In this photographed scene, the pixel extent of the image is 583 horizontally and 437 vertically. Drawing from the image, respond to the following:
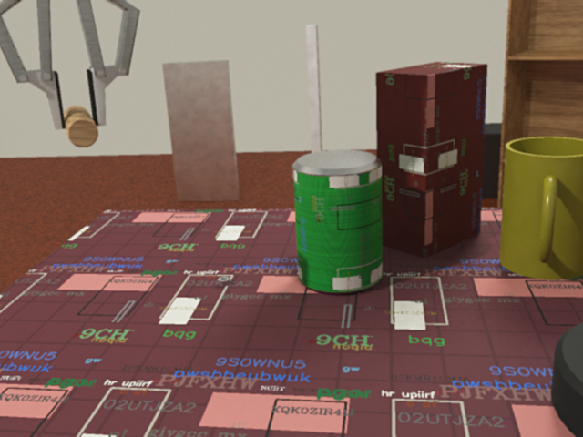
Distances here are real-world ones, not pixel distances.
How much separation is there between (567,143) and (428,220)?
0.454ft

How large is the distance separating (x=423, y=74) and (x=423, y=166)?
0.08m

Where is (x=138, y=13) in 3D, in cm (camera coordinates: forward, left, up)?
(43.4, 10.3, 13.8)

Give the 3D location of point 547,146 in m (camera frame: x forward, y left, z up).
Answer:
(0.592, -0.230, 0.065)

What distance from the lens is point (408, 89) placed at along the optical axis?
577 millimetres

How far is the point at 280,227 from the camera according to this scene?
719 millimetres

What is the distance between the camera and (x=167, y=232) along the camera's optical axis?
0.72m

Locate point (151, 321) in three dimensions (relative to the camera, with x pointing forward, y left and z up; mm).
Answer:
(520, 112, -83)

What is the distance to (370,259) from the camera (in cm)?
54.2

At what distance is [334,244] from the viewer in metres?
0.53

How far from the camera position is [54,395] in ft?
1.40

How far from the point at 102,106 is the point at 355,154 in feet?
0.71

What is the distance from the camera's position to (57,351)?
0.48 metres

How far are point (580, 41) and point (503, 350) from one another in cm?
181.5

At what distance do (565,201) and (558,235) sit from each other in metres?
0.03

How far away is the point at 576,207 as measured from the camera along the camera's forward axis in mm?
536

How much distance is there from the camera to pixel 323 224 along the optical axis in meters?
0.53

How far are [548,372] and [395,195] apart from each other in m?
0.24
